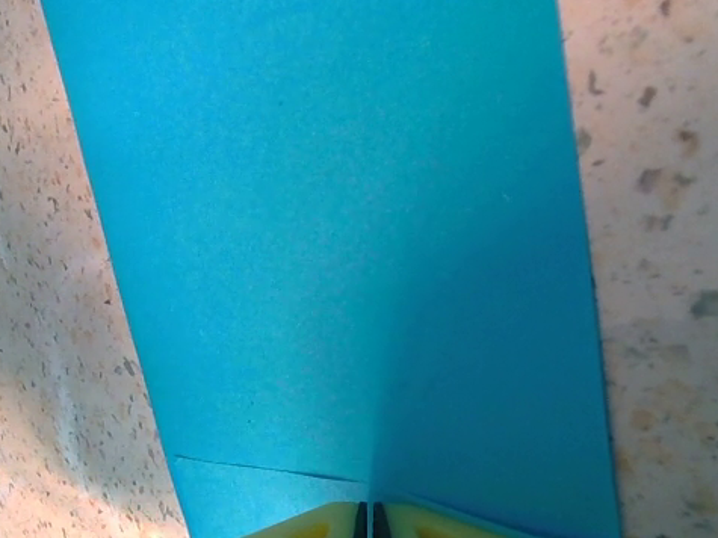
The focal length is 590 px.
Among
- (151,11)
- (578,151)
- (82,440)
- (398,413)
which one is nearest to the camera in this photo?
(578,151)

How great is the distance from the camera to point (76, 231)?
143 millimetres

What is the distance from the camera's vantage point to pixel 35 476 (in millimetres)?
201

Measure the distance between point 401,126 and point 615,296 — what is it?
0.110 ft

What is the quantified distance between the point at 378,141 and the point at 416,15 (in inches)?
0.61

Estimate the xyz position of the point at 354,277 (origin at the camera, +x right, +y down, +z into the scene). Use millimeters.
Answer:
(-1, 1, 86)

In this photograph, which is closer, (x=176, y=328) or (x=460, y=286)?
(x=460, y=286)

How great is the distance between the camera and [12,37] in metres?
0.15

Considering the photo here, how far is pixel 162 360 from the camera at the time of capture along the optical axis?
127 mm

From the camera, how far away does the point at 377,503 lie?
0.278 ft

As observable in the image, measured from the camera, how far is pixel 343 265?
0.286 feet

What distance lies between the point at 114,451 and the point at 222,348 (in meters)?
0.07

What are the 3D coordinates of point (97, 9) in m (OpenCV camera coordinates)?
(-0.050, -0.050, 0.117)

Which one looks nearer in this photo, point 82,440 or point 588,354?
point 588,354

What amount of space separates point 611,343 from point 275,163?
0.06 metres

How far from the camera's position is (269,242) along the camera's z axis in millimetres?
97

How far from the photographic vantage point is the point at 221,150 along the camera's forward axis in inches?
3.96

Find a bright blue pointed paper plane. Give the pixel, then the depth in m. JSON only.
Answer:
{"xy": [333, 215], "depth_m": 0.087}
